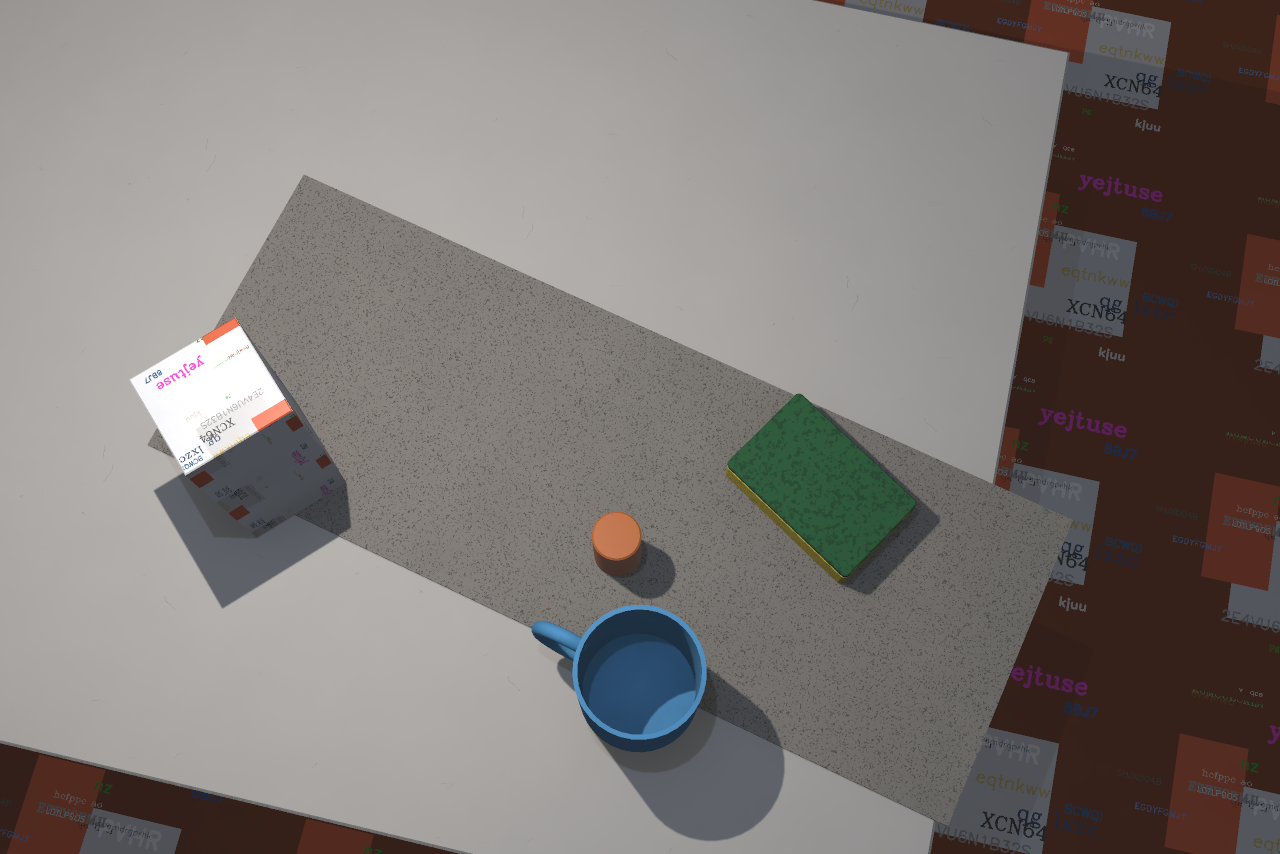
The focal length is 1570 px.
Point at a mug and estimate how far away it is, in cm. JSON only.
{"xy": [633, 674], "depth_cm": 107.3}
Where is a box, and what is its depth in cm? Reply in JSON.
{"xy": [237, 429], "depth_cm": 93.3}
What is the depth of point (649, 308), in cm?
115.1
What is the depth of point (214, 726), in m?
1.069
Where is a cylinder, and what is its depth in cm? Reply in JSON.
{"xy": [617, 543], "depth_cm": 103.9}
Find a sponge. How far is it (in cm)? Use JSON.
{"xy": [819, 488], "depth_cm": 108.0}
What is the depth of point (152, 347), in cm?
114.2
